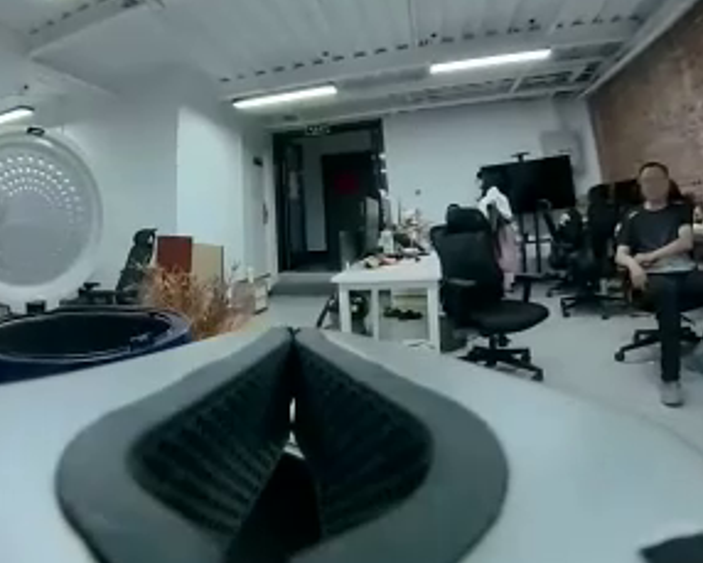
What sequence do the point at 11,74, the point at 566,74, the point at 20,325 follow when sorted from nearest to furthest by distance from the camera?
the point at 20,325, the point at 11,74, the point at 566,74

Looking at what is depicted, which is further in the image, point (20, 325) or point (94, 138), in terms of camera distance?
point (94, 138)

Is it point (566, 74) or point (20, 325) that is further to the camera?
point (566, 74)

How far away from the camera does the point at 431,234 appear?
2.60 meters

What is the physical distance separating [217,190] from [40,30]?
2.56 m

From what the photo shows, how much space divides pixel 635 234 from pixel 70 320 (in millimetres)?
2899

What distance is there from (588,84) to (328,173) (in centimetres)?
366.7

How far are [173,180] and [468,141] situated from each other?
11.919ft

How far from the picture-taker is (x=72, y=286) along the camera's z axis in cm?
48.8

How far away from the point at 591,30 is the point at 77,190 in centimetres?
461.3

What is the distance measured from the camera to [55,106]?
11.800ft

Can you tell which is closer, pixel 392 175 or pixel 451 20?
pixel 451 20

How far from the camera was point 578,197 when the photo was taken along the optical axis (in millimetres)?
4512

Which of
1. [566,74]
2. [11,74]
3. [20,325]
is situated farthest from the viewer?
[566,74]

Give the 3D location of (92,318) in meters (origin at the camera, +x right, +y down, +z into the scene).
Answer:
(-0.372, 0.077, 0.487)

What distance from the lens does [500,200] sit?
3.29m

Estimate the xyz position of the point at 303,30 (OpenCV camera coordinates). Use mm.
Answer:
(-401, -2268, 2844)

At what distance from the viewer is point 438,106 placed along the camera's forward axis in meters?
4.54

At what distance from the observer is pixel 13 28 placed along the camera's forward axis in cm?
192.3

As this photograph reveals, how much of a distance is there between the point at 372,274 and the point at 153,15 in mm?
2717

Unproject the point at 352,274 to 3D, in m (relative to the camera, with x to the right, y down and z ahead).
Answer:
(0.008, -0.043, 2.355)

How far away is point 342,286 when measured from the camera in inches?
85.67

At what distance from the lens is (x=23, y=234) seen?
1.372 ft
